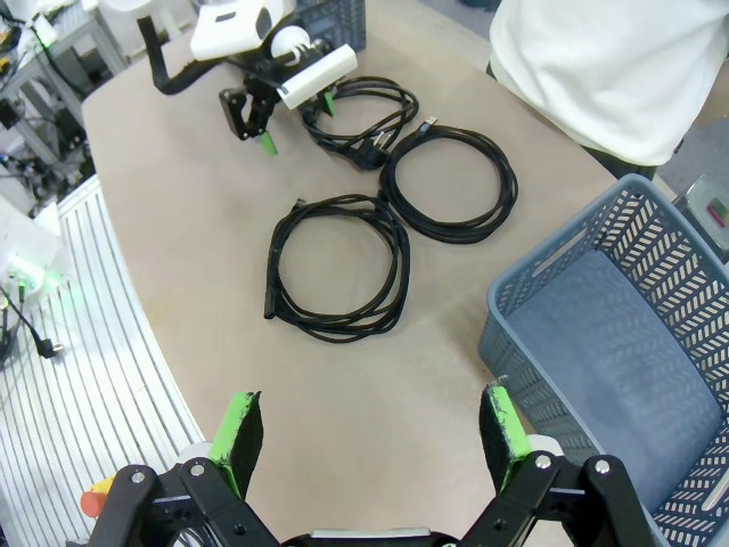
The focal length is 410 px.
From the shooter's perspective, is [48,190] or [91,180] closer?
[91,180]

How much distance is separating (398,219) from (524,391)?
0.223m

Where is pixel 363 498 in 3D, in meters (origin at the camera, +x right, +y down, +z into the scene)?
(0.000, 0.206, 0.356)

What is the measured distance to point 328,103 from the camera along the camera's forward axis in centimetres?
47.9

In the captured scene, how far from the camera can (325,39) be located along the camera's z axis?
1.826ft

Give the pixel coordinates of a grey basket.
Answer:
[570, 245]

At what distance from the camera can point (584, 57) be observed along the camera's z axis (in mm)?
407

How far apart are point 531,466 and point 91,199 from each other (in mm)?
940

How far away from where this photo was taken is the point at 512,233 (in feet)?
1.494

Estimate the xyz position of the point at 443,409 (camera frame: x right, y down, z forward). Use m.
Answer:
(0.077, 0.124, 0.385)

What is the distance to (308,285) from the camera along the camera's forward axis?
1.487 feet

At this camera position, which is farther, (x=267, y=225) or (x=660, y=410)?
(x=267, y=225)

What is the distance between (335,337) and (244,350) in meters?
0.101

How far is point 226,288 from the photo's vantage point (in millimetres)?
461

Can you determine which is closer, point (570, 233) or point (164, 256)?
point (570, 233)

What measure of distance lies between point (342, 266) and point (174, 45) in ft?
2.196

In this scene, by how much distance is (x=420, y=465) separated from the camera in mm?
364

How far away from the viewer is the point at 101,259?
0.676 metres
